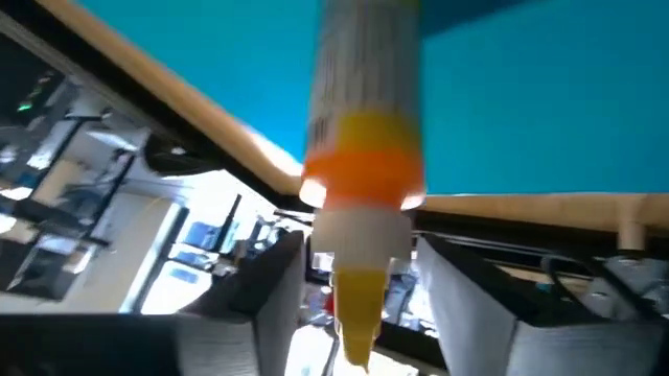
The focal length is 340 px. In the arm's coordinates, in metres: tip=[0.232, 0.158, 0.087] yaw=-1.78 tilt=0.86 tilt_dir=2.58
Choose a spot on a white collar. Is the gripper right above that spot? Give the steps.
White collar: pixel (361, 245)
Spot straight below the gripper: (435, 63)
Offset right in the picture ≈ -0.001 m
Offset up in the picture ≈ 0.020 m (measured parallel to the ground, though from here the point appears below the landing spot)
Picture right, in the arm's axes = (cos(yaw), sin(yaw)) = (cos(-1.78), sin(-1.78)) = (-0.208, -0.978)
Picture up, in the arm's axes = (-sin(yaw), cos(yaw)) = (0.978, -0.208)
Move = offset right × picture right + offset up × picture up = -0.001 × (-0.208, -0.978) + 0.020 × (0.978, -0.208) = (0.020, -0.003) m
Target = tip + move = (0.232, 0.158) + (0.020, -0.003) = (0.252, 0.155) m
Distance to move = √(0.020² + (-0.003)²) = 0.02022 m
Lined up (within 0.02 m)? 0.02022 ≥ 0.02, so no
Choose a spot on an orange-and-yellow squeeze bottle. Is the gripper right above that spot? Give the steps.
Orange-and-yellow squeeze bottle: pixel (361, 125)
Spot straight below the gripper: (435, 63)
Offset right in the picture ≈ -0.013 m
Offset up in the picture ≈ 0.030 m (measured parallel to the ground, though from here the point appears below the landing spot)
Picture right, in the arm's axes = (cos(yaw), sin(yaw)) = (cos(-1.78), sin(-1.78)) = (-0.208, -0.978)
Picture up, in the arm's axes = (-sin(yaw), cos(yaw)) = (0.978, -0.208)
Move = offset right × picture right + offset up × picture up = -0.013 × (-0.208, -0.978) + 0.030 × (0.978, -0.208) = (0.032, 0.006) m
Target = tip + move = (0.232, 0.158) + (0.032, 0.006) = (0.264, 0.164) m
Distance to move = √(0.032² + 0.006²) = 0.033 m
Lined up (within 0.02 m)? 0.033 ≥ 0.02, so no
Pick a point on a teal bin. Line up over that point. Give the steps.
Teal bin: pixel (544, 95)
Spot straight below the gripper: (435, 63)
Offset right in the picture ≈ 0.048 m
Offset up in the picture ≈ -0.006 m
Picture right, in the arm's axes = (cos(yaw), sin(yaw)) = (cos(-1.78), sin(-1.78)) = (-0.208, -0.978)
Picture up, in the arm's axes = (-sin(yaw), cos(yaw)) = (0.978, -0.208)
Move = offset right × picture right + offset up × picture up = 0.048 × (-0.208, -0.978) + (-0.006) × (0.978, -0.208) = (-0.016, -0.046) m
Target = tip + move = (0.232, 0.158) + (-0.016, -0.046) = (0.216, 0.112) m
Distance to move = √((-0.016)² + (-0.046)²) = 0.049 m
Lined up to begin with (within 0.02 m)? 0.049 ≥ 0.02, so no
